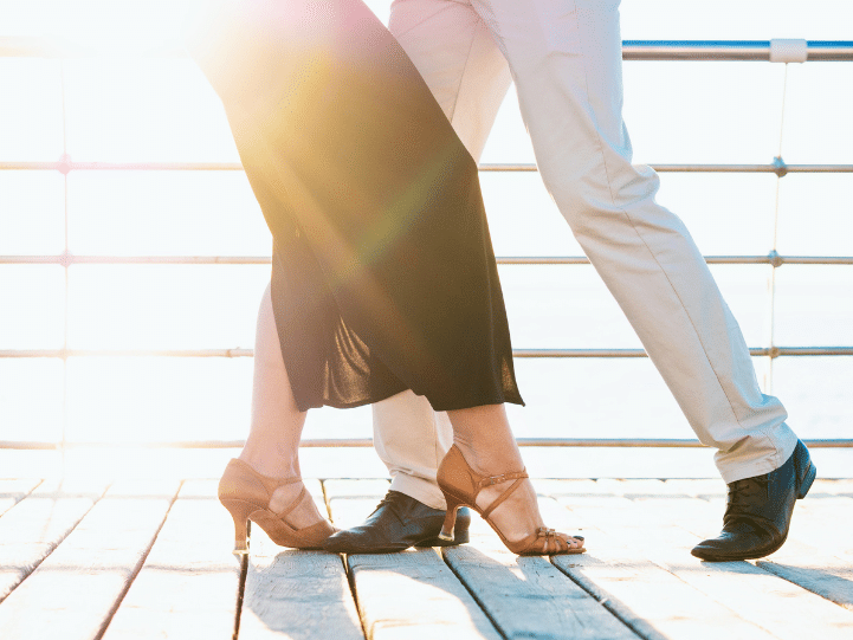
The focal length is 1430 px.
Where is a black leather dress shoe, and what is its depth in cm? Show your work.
Pixel: (398, 528)
Edges: (322, 544), (469, 517)
Apparent size = √((469 - 322)² + (544 - 517)²) = 149 px
True size ≈ 23.1 cm
Distance = focal length × true size / apparent size = 1430 × 23.1 / 149 = 221.7 cm
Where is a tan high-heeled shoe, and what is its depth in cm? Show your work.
Pixel: (466, 496)
Edges: (437, 470), (579, 554)
Apparent size = √((579 - 437)² + (554 - 470)²) = 165 px
True size ≈ 24.4 cm
Distance = focal length × true size / apparent size = 1430 × 24.4 / 165 = 211.5 cm
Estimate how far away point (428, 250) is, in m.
2.062
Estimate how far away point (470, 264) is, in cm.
208.4
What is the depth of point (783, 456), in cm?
217.1
